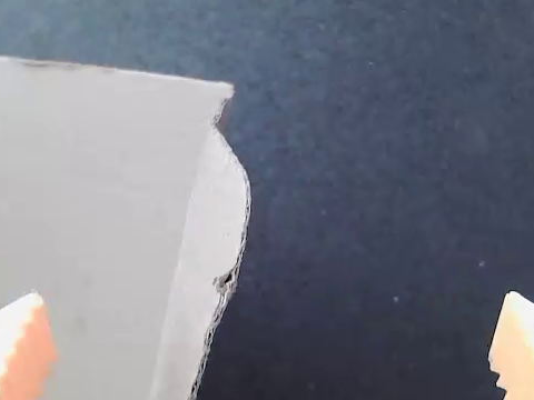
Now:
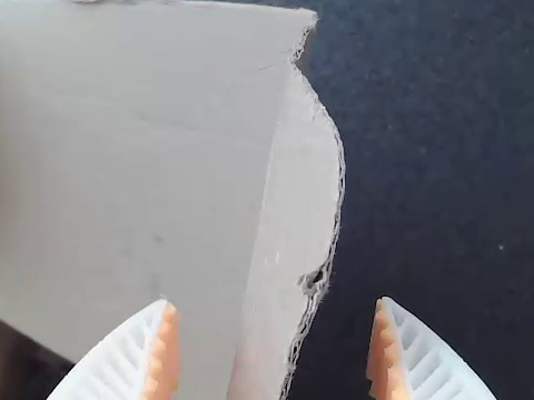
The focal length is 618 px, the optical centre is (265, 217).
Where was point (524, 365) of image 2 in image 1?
out of view
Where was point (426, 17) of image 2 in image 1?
[334, 91]
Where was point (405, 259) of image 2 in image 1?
[304, 312]
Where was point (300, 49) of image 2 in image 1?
[219, 114]
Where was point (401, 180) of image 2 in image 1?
[302, 241]
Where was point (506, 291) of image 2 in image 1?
[401, 342]
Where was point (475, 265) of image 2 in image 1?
[371, 318]
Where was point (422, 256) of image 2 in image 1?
[320, 310]
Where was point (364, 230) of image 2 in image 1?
[266, 286]
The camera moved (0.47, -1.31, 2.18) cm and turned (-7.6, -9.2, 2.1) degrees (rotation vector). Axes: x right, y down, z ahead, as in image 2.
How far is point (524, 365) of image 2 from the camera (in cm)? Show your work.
Same point in image 1: out of view, so can't triangulate
Depth ≈ 23.1 cm
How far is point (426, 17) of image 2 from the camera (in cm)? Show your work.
Same point in image 1: (334, 91)
Lens distortion: too large to triangulate
Depth ≈ 29.2 cm
